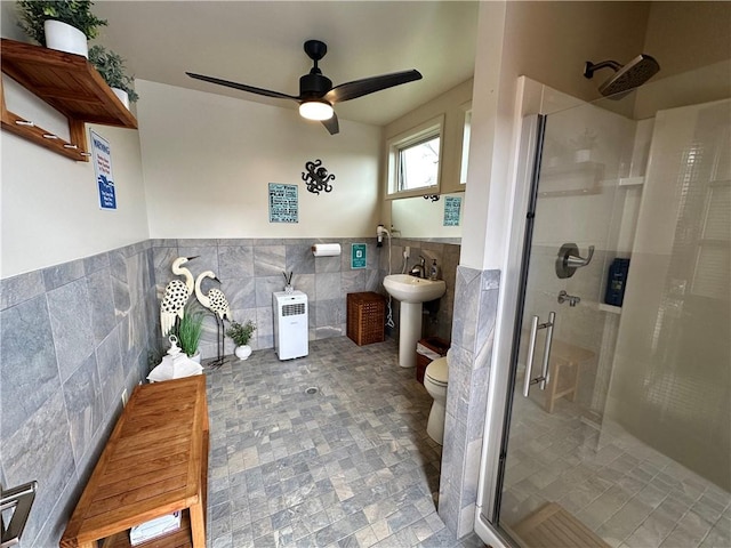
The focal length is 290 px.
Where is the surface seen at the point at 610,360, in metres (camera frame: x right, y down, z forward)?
(1.48, 0.52, 1.75)

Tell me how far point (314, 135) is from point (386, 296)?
6.65 ft

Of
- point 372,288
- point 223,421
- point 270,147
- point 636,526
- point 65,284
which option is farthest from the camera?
point 372,288

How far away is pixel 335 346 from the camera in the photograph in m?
3.37

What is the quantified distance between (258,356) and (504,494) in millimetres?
2502

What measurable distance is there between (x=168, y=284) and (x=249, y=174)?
131 centimetres

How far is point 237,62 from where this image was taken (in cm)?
214

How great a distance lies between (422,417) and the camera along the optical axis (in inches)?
85.0

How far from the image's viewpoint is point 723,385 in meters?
1.46

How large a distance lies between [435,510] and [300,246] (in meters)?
2.60

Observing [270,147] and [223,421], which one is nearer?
[223,421]

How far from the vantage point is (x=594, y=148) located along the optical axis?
1.36m

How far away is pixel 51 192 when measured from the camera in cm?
104

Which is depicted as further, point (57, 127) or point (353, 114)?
point (353, 114)

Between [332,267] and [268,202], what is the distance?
102 centimetres

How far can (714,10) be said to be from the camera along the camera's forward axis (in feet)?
4.58

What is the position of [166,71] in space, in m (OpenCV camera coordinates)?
(-1.58, -1.61, 2.30)

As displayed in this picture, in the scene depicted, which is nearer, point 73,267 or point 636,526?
point 73,267

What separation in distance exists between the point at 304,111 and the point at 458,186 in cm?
142

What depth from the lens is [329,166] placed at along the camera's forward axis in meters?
3.29

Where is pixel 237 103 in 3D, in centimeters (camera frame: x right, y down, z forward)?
(-124, -165, 279)

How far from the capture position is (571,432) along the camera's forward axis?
1476mm

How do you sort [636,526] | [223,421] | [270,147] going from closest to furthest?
1. [636,526]
2. [223,421]
3. [270,147]
